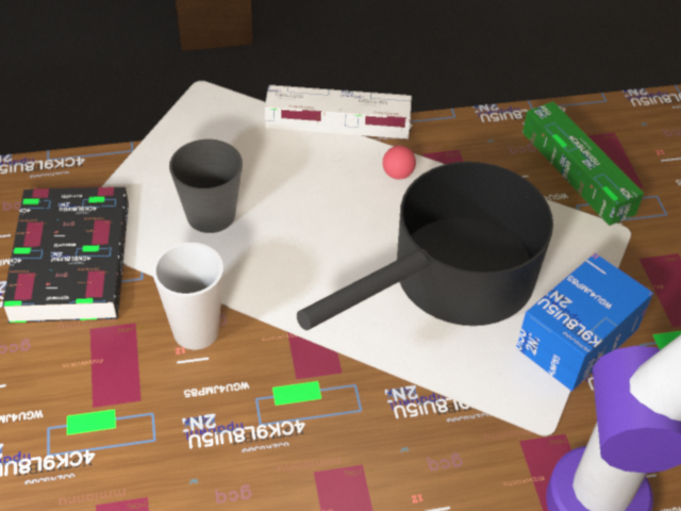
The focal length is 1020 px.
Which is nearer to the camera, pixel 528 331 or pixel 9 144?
pixel 528 331

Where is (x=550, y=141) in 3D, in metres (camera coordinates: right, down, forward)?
(0.269, -0.146, 1.301)

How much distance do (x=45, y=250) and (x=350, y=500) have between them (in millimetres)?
454

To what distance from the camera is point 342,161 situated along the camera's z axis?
1311 mm

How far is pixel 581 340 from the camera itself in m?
1.053

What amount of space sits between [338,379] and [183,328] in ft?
0.575

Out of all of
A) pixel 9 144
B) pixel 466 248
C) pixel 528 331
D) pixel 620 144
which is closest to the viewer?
pixel 528 331

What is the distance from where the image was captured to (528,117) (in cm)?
132.9

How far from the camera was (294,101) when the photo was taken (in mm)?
1328

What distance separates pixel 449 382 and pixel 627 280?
22.4 cm

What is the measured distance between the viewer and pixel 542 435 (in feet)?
3.472

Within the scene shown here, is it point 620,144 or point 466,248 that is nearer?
point 466,248

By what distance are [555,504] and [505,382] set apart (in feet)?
0.526

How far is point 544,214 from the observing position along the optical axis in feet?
3.769

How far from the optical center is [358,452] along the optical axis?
1.039 metres

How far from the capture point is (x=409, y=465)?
3.383 ft

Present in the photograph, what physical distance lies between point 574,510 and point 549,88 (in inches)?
73.00

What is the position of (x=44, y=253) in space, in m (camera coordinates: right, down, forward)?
(-0.338, -0.002, 1.155)

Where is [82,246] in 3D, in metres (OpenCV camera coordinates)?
(-0.296, -0.010, 1.164)

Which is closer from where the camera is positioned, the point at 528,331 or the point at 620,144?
the point at 528,331

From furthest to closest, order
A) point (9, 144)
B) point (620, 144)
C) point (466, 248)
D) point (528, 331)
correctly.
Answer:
point (9, 144), point (620, 144), point (466, 248), point (528, 331)

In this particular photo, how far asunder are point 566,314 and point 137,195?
543 millimetres

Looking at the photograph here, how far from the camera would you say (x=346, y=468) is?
3.368ft
